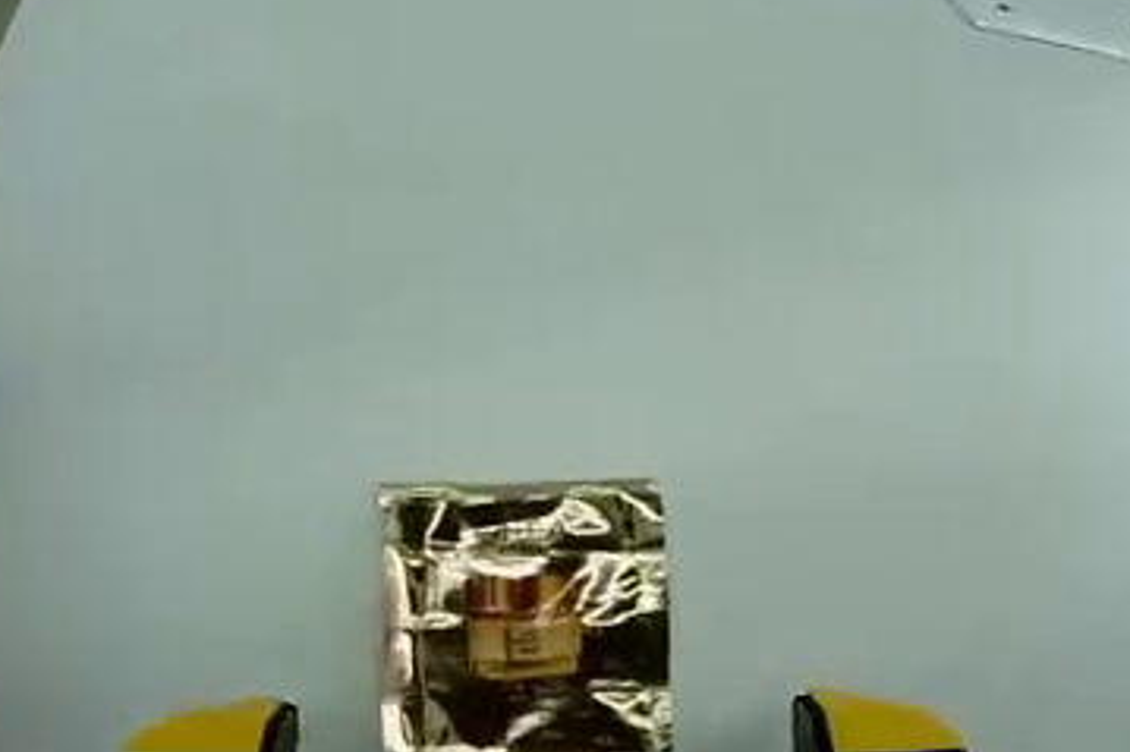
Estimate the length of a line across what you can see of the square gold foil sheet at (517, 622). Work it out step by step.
Actual size ≈ 6.2 cm
Opposite edges: (389, 625), (669, 620)
Size in the image = √((669 − 389)² + (625 − 620)²) = 280 px
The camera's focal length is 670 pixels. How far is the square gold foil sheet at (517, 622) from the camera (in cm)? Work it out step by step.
Depth = focal length × actual size ÷ size in the image = 670 × 6.2 ÷ 280 = 14.8 cm
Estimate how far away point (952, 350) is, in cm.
16.5
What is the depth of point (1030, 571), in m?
0.144
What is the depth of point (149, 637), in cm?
13.6
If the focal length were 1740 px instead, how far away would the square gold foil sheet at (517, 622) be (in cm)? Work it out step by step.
Depth = focal length × actual size ÷ size in the image = 1740 × 6.2 ÷ 280 = 38.5 cm
